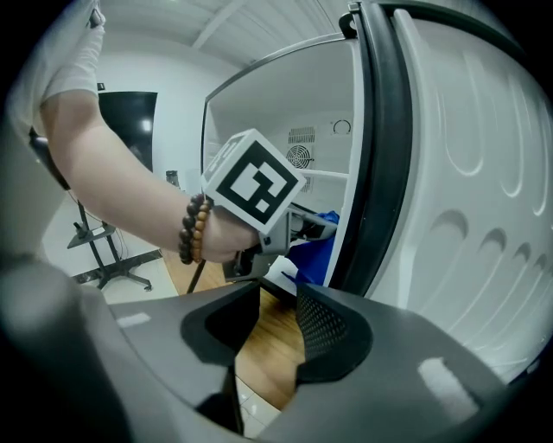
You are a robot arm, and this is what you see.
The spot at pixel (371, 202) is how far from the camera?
About 92 mm.

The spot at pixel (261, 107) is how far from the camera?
About 308 mm.

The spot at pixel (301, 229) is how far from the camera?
About 161 mm.

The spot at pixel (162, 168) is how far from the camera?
About 1094 mm.

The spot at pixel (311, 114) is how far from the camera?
About 315 mm.

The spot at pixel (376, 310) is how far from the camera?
About 48 mm.

